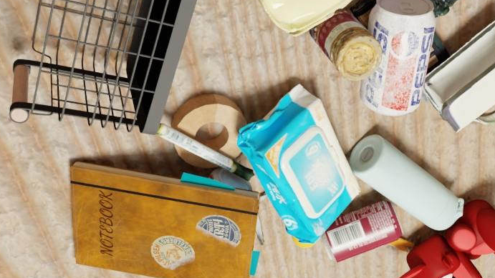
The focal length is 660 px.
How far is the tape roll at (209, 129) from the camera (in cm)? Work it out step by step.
Edge pixels: (170, 122), (247, 122)
Physical size across the line of sight ≈ 9.6 cm
Size in the image = 247 - 170 = 77 px
Depth = focal length × physical size / size in the image = 660 × 9.6 / 77 = 82.3 cm
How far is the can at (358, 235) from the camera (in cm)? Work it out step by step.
Edge pixels: (326, 246), (398, 219)
Physical size across the line of sight ≈ 11.3 cm
Size in the image = √((398 - 326)² + (246 - 219)²) = 77 px
Depth = focal length × physical size / size in the image = 660 × 11.3 / 77 = 96.9 cm
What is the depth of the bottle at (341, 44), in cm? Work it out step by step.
Edge pixels: (327, 19), (371, 74)
Physical size across the line of sight ≈ 8.2 cm
Size in the image = √((371 - 327)² + (74 - 19)²) = 70 px
Depth = focal length × physical size / size in the image = 660 × 8.2 / 70 = 77.3 cm
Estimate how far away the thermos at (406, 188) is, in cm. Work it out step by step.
Edge pixels: (355, 145), (455, 222)
Physical size across the line of sight ≈ 18.6 cm
Size in the image = √((455 - 355)² + (222 - 145)²) = 126 px
Depth = focal length × physical size / size in the image = 660 × 18.6 / 126 = 97.4 cm
